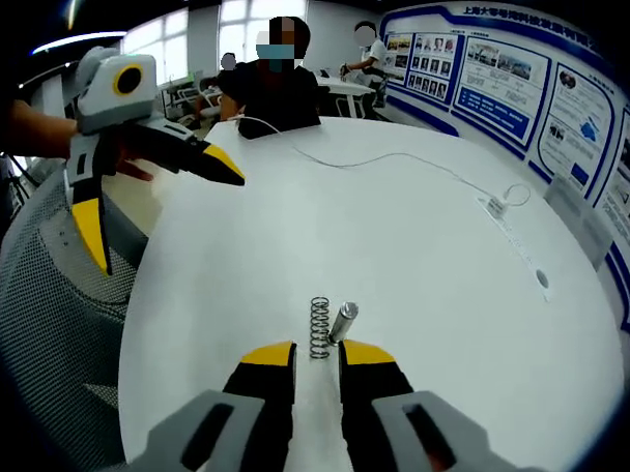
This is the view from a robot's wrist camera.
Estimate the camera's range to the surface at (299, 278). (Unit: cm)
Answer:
21.0 cm
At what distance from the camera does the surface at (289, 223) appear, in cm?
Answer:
26.6 cm
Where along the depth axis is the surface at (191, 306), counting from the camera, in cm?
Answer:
17.5 cm
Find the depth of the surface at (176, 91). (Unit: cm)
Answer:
283.7 cm
